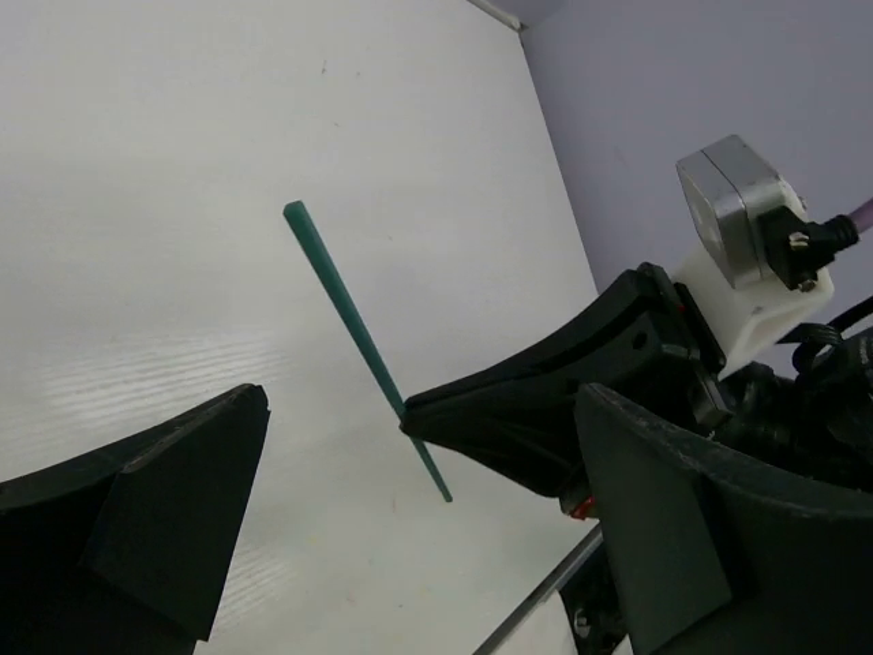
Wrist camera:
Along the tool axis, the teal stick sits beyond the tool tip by 4.8 cm.
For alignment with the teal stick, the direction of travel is left.
